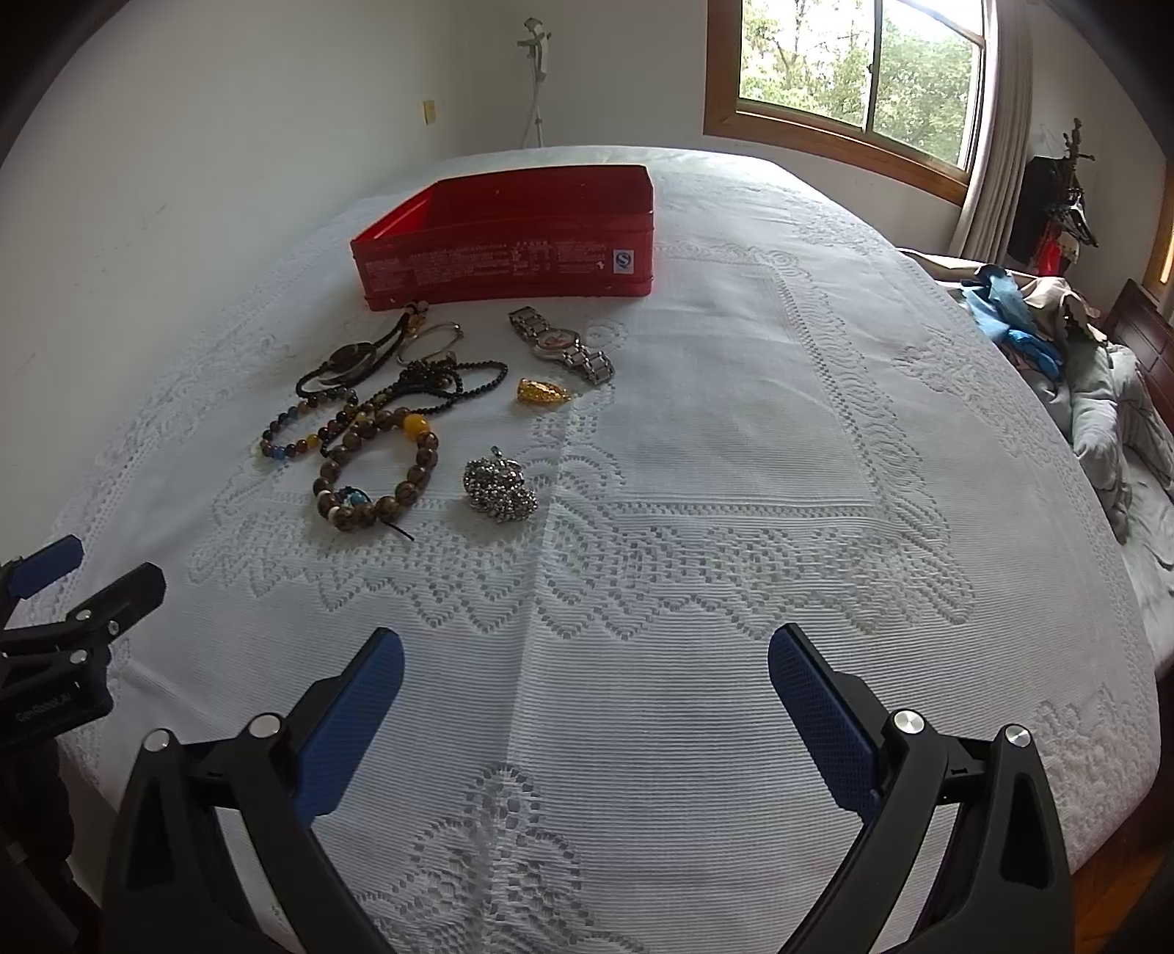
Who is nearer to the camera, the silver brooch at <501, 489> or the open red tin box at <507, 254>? Pretty sure it's the silver brooch.
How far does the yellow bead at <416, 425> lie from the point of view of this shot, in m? It's 0.221 m away.
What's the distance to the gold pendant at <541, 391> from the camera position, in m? The gold pendant at <541, 391> sits about 0.238 m away.
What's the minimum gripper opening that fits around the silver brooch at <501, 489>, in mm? Around 26 mm, I'd say.
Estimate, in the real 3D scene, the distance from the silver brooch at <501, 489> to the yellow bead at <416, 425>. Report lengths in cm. It's about 6.8 cm.
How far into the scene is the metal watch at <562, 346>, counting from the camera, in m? I'd say 0.264 m.
